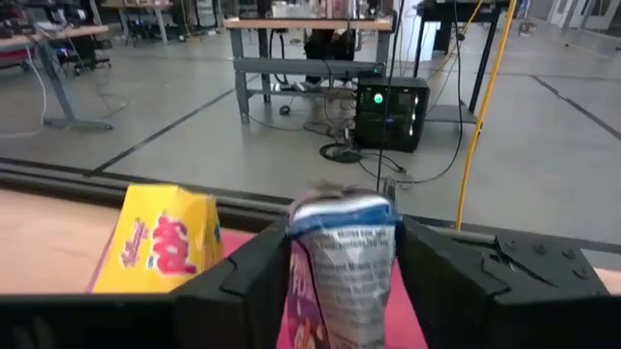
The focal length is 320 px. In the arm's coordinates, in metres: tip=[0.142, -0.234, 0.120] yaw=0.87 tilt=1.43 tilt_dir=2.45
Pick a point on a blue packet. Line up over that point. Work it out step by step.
Blue packet: pixel (339, 262)
Where the gripper would land: (342, 229)
Gap right in the image ≈ -0.002 m
Gap up in the image ≈ -0.019 m
Image right, in the arm's axes = (cos(yaw), sin(yaw)) = (cos(0.87), sin(0.87)) = (0.645, 0.764)
Image up, in the arm's axes = (-sin(yaw), cos(yaw)) = (-0.764, 0.645)
Move = gap right * image right + gap up * image up = -0.002 * (0.645, 0.764) + (-0.019) * (-0.764, 0.645) = (0.013, -0.014) m
New position = tip + move = (0.142, -0.234) + (0.013, -0.014) = (0.155, -0.248) m
Length of the move = sqrt(0.013^2 + (-0.014)^2) = 0.019 m
Lined up before moving (within 0.02 m)? 0.019 < 0.02, so yes
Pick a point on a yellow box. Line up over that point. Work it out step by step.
Yellow box: pixel (159, 241)
Where the gripper would land: (342, 229)
Gap right in the image ≈ -0.054 m
Gap up in the image ≈ -0.017 m
Image right, in the arm's axes = (cos(yaw), sin(yaw)) = (cos(0.87), sin(0.87)) = (0.645, 0.764)
Image up, in the arm's axes = (-sin(yaw), cos(yaw)) = (-0.764, 0.645)
Move = gap right * image right + gap up * image up = -0.054 * (0.645, 0.764) + (-0.017) * (-0.764, 0.645) = (-0.022, -0.052) m
New position = tip + move = (0.142, -0.234) + (-0.022, -0.052) = (0.120, -0.286) m
Length of the move = sqrt((-0.022)^2 + (-0.052)^2) = 0.056 m
Lined up before moving (within 0.02 m)? 0.056 >= 0.02, so no
